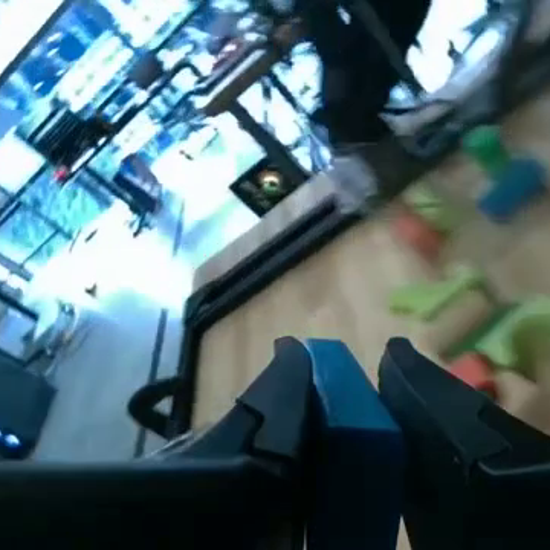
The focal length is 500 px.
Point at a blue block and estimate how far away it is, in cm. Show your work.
Pixel: (517, 188)
Opposite edges: (499, 176), (527, 204)
Span in the image = sqrt((527 - 499)**2 + (204 - 176)**2) = 40 px
Physical span ~ 3.8 cm
Distance = focal length * physical span / span in the image = 500 * 3.8 / 40 = 47.5 cm
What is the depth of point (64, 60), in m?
3.769
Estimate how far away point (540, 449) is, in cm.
6.0
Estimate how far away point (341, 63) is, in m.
0.518
